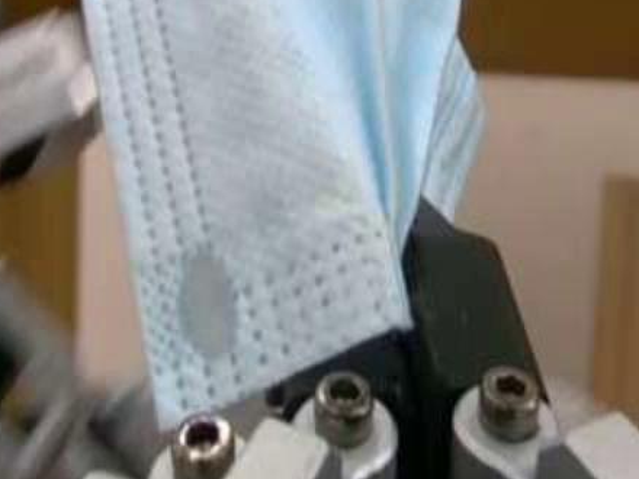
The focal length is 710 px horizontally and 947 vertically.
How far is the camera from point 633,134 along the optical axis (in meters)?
0.926

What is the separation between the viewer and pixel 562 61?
28.83 inches

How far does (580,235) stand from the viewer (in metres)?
0.968

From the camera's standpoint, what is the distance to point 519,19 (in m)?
0.737
